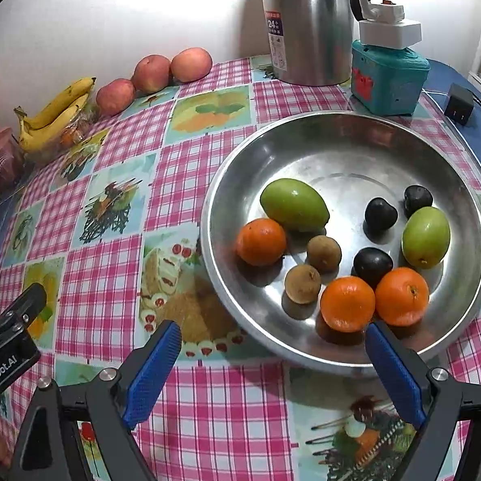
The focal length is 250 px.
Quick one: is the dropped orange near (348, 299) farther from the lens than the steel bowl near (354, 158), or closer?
closer
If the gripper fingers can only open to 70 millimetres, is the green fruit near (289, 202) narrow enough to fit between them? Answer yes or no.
yes
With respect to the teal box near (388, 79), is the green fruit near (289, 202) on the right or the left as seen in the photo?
left
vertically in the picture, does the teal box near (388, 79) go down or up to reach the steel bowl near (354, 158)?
down
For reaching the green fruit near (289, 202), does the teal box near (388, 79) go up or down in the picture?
down
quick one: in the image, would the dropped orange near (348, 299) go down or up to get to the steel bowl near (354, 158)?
up
